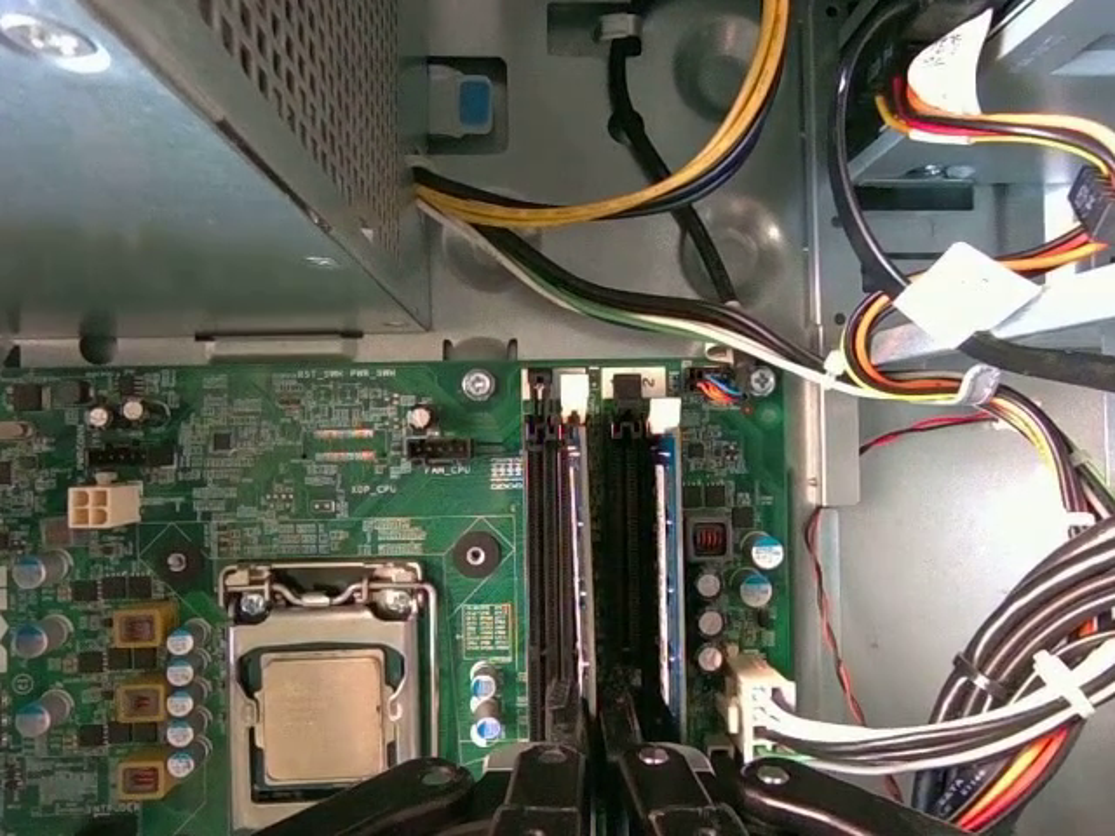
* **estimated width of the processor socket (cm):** 3.1
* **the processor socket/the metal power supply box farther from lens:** processor socket
